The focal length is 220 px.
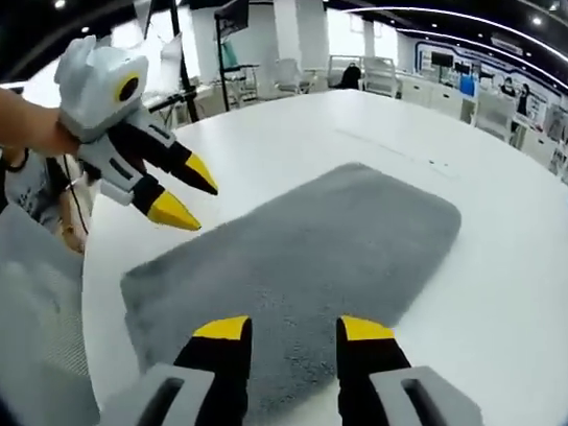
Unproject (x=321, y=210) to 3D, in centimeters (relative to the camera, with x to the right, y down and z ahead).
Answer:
(4.5, -0.3, 26.5)

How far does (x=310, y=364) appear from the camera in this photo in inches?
5.19

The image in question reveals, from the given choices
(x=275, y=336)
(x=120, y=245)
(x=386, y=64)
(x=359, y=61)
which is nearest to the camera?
(x=275, y=336)

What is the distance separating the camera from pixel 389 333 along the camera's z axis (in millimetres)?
78

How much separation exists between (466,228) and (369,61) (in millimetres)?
3016

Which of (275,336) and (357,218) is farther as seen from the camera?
(357,218)

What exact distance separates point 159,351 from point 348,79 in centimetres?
295.6

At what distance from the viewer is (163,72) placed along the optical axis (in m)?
0.75

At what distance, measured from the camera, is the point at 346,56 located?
2381 millimetres

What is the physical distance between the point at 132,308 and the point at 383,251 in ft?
0.88

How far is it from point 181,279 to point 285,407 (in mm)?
156

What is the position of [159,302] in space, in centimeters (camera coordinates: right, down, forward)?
(-12.3, 8.6, 17.9)

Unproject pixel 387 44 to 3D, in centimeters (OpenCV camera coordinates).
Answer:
(297.6, -495.8, 448.0)

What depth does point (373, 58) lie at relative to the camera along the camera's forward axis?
2200 mm

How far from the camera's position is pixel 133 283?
196 millimetres

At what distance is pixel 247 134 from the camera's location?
1.673 ft

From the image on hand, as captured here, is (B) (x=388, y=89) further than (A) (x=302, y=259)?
Yes

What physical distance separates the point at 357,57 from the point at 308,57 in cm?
199.2

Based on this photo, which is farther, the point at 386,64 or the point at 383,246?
the point at 386,64

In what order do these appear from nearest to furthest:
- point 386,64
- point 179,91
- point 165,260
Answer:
1. point 165,260
2. point 179,91
3. point 386,64

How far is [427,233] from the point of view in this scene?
0.22 meters

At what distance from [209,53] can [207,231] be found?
4.91 meters

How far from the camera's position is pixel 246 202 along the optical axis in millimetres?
291
